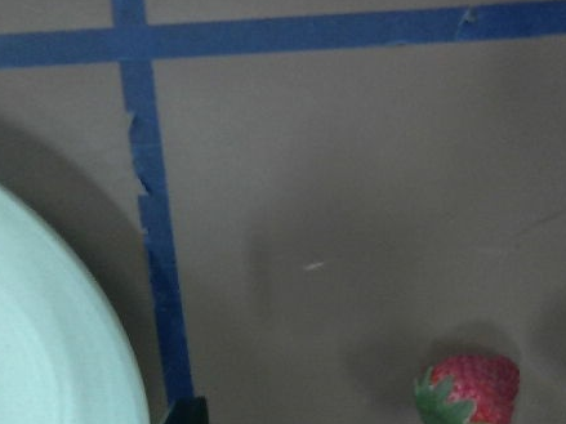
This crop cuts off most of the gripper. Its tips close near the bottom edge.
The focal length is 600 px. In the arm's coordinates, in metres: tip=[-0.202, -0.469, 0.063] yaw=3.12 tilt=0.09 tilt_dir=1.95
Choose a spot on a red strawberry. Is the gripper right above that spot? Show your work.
Red strawberry: at (464, 395)
Spot straight below the gripper: (375, 338)
Gap right in the image ~ 0.026 m
Gap up in the image ~ -0.010 m
Image right, in the arm's axes = (cos(yaw), sin(yaw)) = (cos(3.12), sin(3.12)) = (-1.000, 0.022)
Image up, in the arm's axes = (-sin(yaw), cos(yaw)) = (-0.022, -1.000)
Move = gap right * image right + gap up * image up = 0.026 * (-1.000, 0.022) + (-0.010) * (-0.022, -1.000) = (-0.026, 0.011) m
Goal = tip + move = (-0.202, -0.469) + (-0.026, 0.011) = (-0.228, -0.458) m
Length of the move = sqrt((-0.026)**2 + 0.011**2) = 0.028 m
Lined up (within 0.02 m)? 0.028 >= 0.02, so no
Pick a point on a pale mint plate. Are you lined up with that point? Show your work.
Pale mint plate: at (34, 406)
Spot straight below the gripper: (375, 338)
Gap right in the image ~ -0.118 m
Gap up in the image ~ -0.020 m
Image right, in the arm's axes = (cos(yaw), sin(yaw)) = (cos(3.12), sin(3.12)) = (-1.000, 0.022)
Image up, in the arm's axes = (-sin(yaw), cos(yaw)) = (-0.022, -1.000)
Move = gap right * image right + gap up * image up = -0.118 * (-1.000, 0.022) + (-0.020) * (-0.022, -1.000) = (0.118, 0.017) m
Goal = tip + move = (-0.202, -0.469) + (0.118, 0.017) = (-0.084, -0.452) m
Length of the move = sqrt(0.118**2 + 0.017**2) = 0.119 m
Lined up (within 0.02 m)? 0.119 >= 0.02, so no
